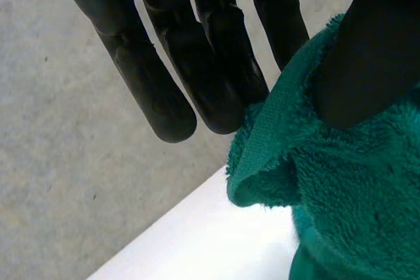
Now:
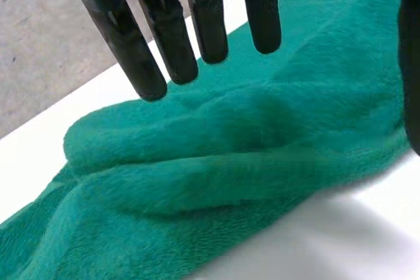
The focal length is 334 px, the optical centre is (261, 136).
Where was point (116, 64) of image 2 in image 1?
[196, 189]
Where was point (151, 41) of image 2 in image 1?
hidden
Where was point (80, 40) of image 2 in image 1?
[160, 168]
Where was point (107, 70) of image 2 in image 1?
[188, 196]
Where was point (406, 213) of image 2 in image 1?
out of view
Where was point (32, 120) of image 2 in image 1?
[109, 263]
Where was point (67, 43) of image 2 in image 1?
[147, 173]
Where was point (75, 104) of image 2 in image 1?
[158, 243]
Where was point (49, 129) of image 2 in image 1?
[130, 278]
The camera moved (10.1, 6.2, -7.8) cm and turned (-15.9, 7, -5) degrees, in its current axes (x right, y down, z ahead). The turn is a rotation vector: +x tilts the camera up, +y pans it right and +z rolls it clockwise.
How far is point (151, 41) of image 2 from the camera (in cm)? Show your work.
Match in image 1: hidden, so can't triangulate
Depth by eye ~ 69.9 cm
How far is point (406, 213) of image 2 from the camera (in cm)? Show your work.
Match in image 1: out of view, so can't triangulate
Depth by eye ~ 25.4 cm
